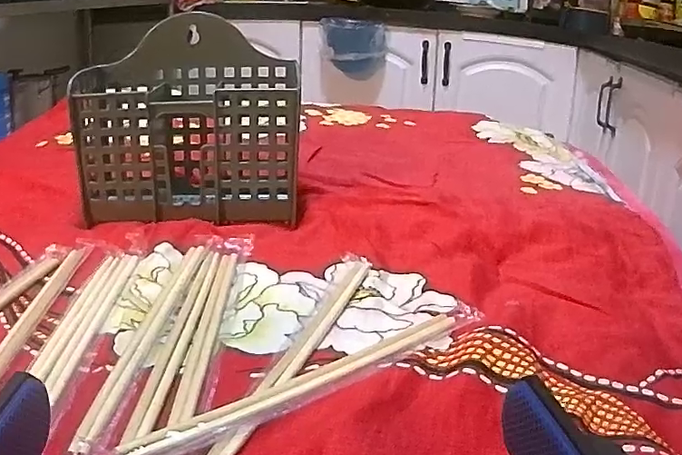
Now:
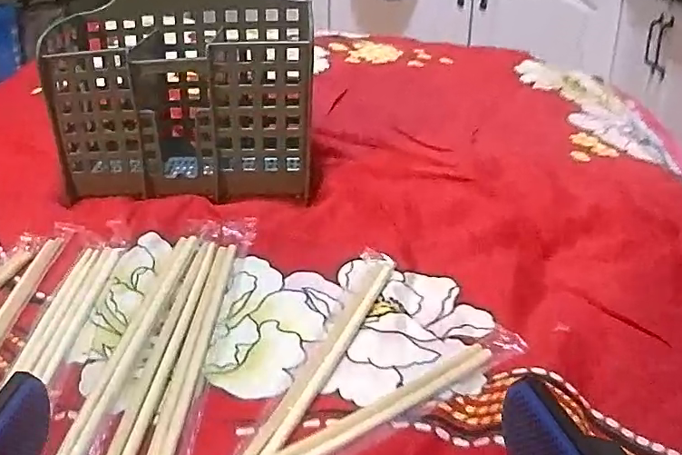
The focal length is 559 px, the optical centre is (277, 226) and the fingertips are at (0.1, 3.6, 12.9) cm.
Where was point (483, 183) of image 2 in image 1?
[444, 207]
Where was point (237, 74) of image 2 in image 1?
[236, 118]
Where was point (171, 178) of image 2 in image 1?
[178, 206]
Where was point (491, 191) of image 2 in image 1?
[451, 212]
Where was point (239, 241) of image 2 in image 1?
[239, 251]
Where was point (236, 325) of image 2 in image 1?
[242, 307]
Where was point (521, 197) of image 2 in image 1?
[476, 217]
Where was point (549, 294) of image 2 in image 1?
[502, 284]
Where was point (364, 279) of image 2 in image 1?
[346, 276]
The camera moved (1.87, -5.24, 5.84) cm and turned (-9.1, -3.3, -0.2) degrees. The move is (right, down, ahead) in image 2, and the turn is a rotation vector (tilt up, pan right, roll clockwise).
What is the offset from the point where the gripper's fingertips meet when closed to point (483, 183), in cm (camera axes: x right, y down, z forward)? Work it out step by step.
Same point in image 1: (444, 207)
Lens distortion: small
With the camera's turn undone = (444, 207) rotated by (9.1, 3.3, 0.2) degrees = (483, 116)
Shift in y = 116 - 183 = -67 px
Pixels from centre = 116 - 226 = -110 px
Depth = (focal length * move down - pixels from centre * move ahead) / shift = (559 * (-5.24) - (-110) * 5.84) / (-67) = (-2929.16 - (-642.4)) / (-67) = -2286.76 / (-67) = 34.1 cm
Right of the camera: about 13.3 cm
Down from the camera: about -2.7 cm
Offset = (right, down, depth) - fingertips = (13.3, -2.7, 34.1) - (0.1, 3.6, 12.9) = (13.2, -6.3, 21.2) cm
Would the fingertips close on that exact spot? no
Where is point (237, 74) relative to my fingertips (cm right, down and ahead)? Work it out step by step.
Same point in image 1: (236, 118)
Lens distortion: small
With the camera's turn undone = (236, 118) rotated by (9.1, 3.3, 0.2) degrees = (268, 22)
Shift in y = 22 - 74 = -52 px
Pixels from centre = 22 - 226 = -204 px
Depth = (focal length * move down - pixels from centre * move ahead) / shift = (559 * (-5.24) - (-204) * 5.84) / (-52) = (-2929.16 - (-1191.36)) / (-52) = -1737.8 / (-52) = 33.4 cm
Right of the camera: about -2.5 cm
Down from the camera: about -9.4 cm
Offset = (right, down, depth) - fingertips = (-2.5, -9.4, 33.4) - (0.1, 3.6, 12.9) = (-2.6, -13.0, 20.5) cm
Would the fingertips close on that exact spot? no
